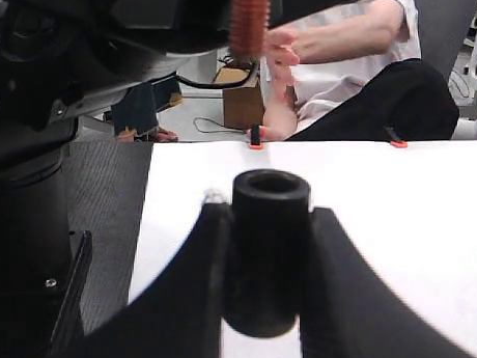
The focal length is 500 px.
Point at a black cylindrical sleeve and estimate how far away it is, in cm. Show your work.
Position in the image: (265, 255)
Edges: (258, 337), (276, 171)
Span in pixels = √((276 − 258)² + (337 − 171)²) = 167 px
True span ≈ 3.5 cm
Depth = focal length × true span ÷ span in pixels = 500 × 3.5 ÷ 167 = 10.5 cm
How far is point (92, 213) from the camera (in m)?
0.496
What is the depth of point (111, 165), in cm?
59.2
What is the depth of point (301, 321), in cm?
9.7
